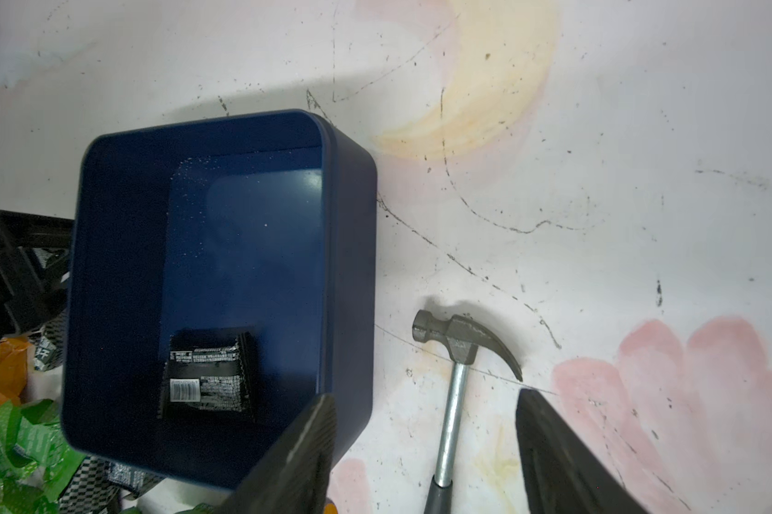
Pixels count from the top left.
What side-to-side motion aligns the claw with the hammer located at (x=459, y=333)? right by 2 cm
In which direction and by how much should the end effector translate sideways to align with the black packet located at (x=208, y=388)? left by 15 cm
Robot, how far forward along the approach axis is the black packet located at (x=208, y=388) from your fingertips? 8 cm
gripper pushed 3 cm where it points... still short of the hammer located at (x=459, y=333)? Answer yes or no. yes
